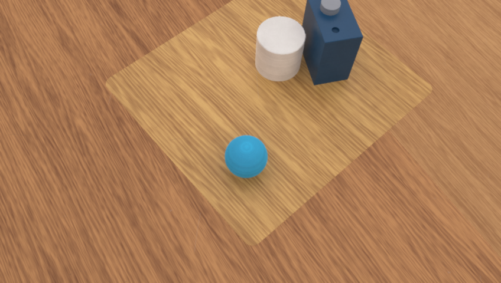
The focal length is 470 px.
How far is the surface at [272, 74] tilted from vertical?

0 degrees

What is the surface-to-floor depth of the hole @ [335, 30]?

0.3 cm

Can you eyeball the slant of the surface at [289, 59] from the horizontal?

90 degrees

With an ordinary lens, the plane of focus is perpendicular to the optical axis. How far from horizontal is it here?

28 degrees

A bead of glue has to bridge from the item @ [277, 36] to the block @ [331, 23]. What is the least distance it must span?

0.6 cm

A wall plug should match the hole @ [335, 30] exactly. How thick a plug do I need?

0.8 cm

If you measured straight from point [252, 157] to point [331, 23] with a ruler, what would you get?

16.2 cm

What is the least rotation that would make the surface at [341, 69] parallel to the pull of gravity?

0 degrees

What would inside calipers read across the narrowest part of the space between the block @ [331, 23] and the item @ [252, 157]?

10.6 cm

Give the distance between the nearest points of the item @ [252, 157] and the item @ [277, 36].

9.0 cm

